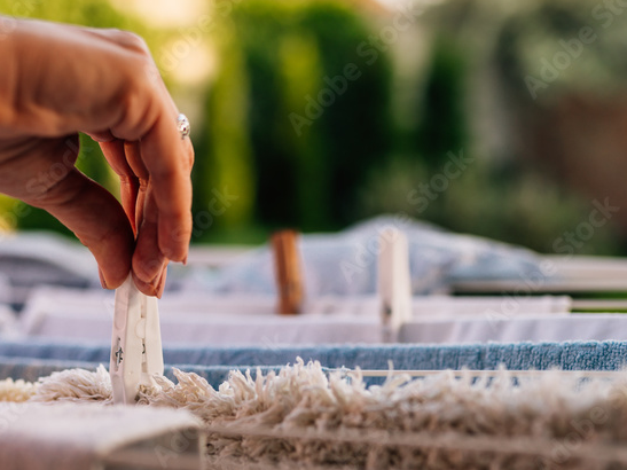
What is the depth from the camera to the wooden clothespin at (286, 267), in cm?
122.5
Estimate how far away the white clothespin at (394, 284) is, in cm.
91.3
